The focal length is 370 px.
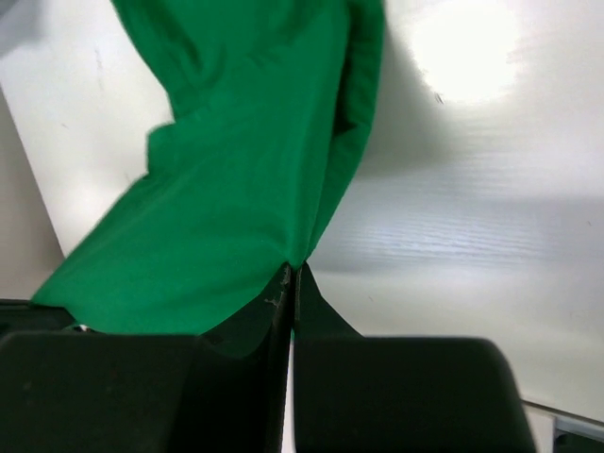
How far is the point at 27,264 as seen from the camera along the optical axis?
2.180ft

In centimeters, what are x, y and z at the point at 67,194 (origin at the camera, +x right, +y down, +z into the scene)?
(-36.8, -4.4, 55.6)

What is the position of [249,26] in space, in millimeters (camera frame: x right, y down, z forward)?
(-43, -139, 259)

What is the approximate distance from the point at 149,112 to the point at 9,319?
0.22 m

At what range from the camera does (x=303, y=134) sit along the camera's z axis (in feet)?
0.83

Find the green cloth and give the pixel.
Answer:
[226, 190]

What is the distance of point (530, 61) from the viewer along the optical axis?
180mm

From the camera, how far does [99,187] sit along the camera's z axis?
484mm

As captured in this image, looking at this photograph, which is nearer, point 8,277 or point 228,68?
point 228,68

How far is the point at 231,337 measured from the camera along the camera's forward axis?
77 millimetres

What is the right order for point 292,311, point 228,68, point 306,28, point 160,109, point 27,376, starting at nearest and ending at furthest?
point 27,376, point 292,311, point 306,28, point 228,68, point 160,109

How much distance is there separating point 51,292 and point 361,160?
22.4cm

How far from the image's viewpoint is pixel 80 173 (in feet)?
1.66

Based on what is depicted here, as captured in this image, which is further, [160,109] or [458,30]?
[160,109]

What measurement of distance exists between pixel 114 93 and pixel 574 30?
406 mm

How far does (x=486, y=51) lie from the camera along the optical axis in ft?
0.62

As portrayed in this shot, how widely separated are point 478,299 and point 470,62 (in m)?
0.14

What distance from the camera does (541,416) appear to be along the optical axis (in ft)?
0.76
